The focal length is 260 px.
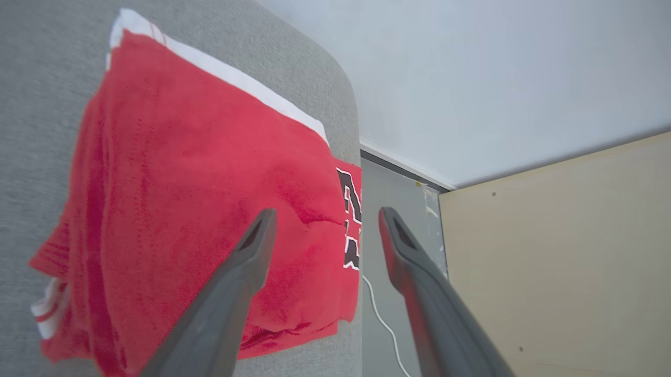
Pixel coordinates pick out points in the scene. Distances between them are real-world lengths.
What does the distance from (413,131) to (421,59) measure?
23.2 cm

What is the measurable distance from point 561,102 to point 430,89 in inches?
12.23

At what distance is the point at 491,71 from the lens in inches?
19.75

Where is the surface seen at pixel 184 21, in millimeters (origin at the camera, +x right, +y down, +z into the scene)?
(-120, -148, 197)

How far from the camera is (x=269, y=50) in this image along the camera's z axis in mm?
258

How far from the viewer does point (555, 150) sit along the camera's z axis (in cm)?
75.6

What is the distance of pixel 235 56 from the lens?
0.224 meters

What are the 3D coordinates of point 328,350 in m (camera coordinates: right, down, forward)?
(-0.006, 0.132, 0.234)

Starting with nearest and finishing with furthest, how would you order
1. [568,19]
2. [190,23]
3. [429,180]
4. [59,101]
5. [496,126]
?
[59,101]
[190,23]
[568,19]
[496,126]
[429,180]

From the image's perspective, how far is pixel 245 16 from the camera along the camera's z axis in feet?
0.810

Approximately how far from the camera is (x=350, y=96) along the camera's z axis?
0.354 m

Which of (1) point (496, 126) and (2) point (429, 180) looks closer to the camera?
(1) point (496, 126)

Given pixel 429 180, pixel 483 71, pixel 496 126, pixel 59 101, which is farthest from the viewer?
pixel 429 180

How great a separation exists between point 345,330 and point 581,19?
59.1 centimetres

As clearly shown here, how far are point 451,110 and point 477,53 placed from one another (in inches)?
6.08

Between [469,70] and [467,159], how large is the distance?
0.383 meters

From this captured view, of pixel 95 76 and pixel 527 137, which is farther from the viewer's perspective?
pixel 527 137

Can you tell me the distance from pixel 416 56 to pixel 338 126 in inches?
11.44

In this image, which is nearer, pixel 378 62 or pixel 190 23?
pixel 190 23

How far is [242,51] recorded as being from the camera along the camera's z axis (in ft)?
0.761

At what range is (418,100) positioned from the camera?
23.05 inches

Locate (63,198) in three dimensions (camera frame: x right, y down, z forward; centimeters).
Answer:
(-14.5, -0.5, 13.0)

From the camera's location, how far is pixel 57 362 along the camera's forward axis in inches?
4.67
